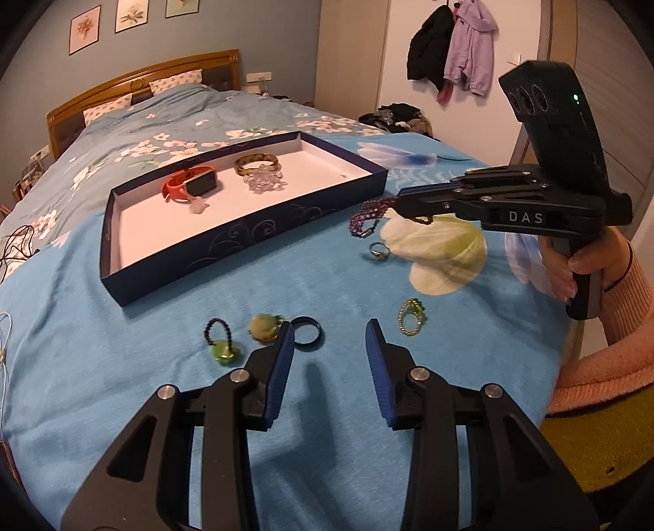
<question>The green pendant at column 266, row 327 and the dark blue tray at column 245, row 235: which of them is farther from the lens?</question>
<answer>Looks like the dark blue tray.</answer>
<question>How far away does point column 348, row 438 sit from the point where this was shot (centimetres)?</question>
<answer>Maybe 10.6 centimetres.</answer>
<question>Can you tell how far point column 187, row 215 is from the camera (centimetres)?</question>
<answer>Maybe 23.1 centimetres.</answer>
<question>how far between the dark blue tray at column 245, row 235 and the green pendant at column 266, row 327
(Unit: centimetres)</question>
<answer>roughly 8.4 centimetres</answer>
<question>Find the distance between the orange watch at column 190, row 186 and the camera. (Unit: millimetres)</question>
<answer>Close to 240 millimetres.</answer>
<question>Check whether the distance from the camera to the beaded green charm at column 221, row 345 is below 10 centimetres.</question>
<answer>No.</answer>
